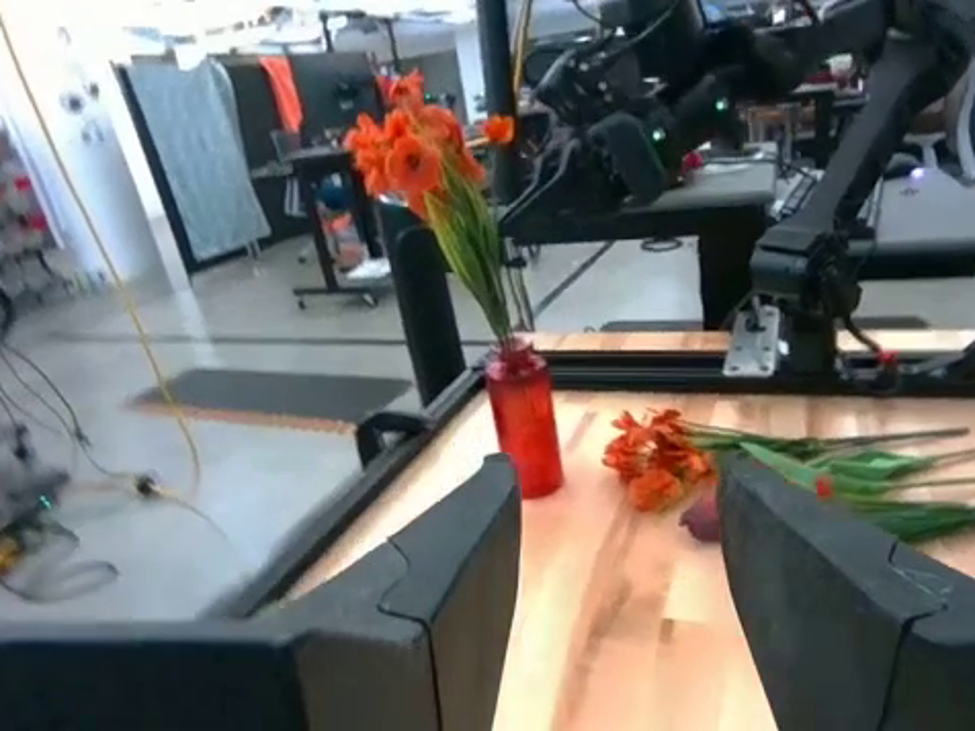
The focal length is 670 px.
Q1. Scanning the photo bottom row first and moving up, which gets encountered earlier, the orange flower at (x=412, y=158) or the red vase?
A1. The red vase

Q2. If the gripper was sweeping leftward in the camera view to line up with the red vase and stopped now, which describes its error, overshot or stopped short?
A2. Stopped short

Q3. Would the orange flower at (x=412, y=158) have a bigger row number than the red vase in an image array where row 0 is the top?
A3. No

